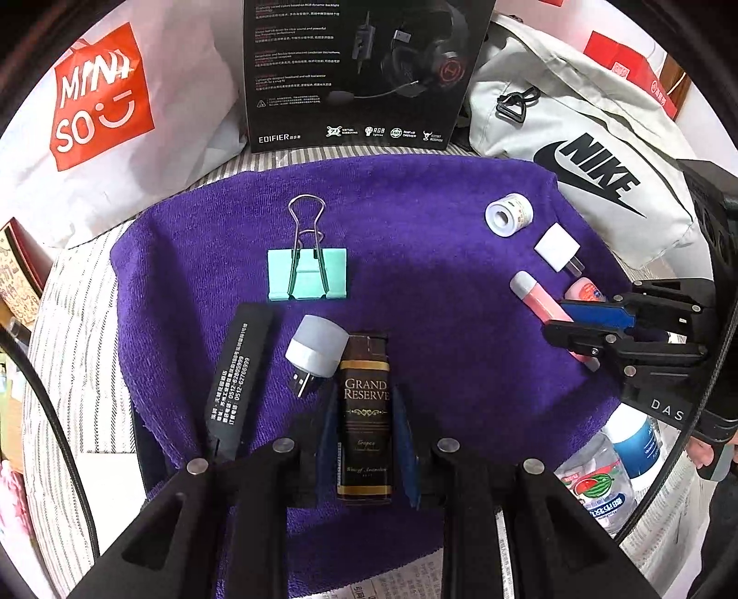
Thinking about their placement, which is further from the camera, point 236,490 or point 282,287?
point 282,287

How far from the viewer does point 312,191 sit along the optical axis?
16.7cm

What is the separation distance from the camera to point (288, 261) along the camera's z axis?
0.138 metres

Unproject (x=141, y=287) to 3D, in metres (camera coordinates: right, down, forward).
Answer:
(-0.111, -0.016, 0.108)

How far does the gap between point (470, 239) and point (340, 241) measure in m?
0.095

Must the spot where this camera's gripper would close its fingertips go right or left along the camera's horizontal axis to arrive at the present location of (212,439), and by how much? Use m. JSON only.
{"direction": "left", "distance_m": 0.064}

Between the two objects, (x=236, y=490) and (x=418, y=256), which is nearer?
(x=236, y=490)

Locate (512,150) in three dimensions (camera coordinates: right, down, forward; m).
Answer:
(0.158, -0.181, 0.234)

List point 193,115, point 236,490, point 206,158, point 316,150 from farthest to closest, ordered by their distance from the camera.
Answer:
point 316,150
point 206,158
point 193,115
point 236,490

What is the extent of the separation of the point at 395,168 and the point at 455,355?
0.132 metres

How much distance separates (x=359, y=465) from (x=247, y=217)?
0.151 meters

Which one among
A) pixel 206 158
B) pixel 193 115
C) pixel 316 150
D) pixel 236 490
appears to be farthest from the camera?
pixel 316 150

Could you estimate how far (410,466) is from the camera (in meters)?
0.075

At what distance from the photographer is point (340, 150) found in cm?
24.0

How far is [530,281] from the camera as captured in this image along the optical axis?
0.162m

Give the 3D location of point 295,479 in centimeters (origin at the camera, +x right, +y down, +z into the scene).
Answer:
(-2.0, 4.6, 7.1)

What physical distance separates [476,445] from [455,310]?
0.250ft

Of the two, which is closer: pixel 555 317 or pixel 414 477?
pixel 414 477

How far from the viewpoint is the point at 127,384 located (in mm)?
83

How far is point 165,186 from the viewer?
0.167 m

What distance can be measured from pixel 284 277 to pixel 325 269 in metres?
0.022

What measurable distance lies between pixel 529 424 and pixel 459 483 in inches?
3.76

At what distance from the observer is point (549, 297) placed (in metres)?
0.158

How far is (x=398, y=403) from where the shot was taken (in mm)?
107

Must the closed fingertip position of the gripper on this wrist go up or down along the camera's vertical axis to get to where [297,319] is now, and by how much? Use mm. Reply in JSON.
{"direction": "up", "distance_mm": 35}

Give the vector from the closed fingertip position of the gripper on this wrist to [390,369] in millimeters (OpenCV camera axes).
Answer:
(13, -10, 5)

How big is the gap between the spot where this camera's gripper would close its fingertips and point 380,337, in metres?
0.028
